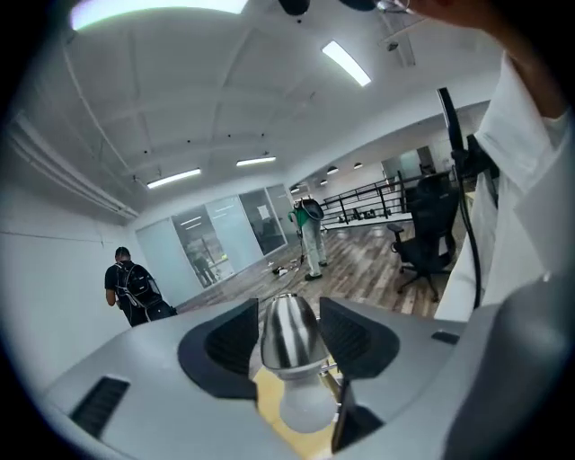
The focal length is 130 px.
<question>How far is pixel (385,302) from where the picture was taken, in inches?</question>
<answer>It's about 48.9 inches away.</answer>
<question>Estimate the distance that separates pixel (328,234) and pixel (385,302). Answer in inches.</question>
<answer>approx 134.7 inches</answer>
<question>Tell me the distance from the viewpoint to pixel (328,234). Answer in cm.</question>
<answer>458.3 centimetres.</answer>
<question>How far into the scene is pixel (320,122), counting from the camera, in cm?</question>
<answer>Pixel (320,122) sits about 347.1 centimetres away.</answer>
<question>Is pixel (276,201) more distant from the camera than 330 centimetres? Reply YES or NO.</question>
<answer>YES.</answer>
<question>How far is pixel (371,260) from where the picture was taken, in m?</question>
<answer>2.119 metres.</answer>
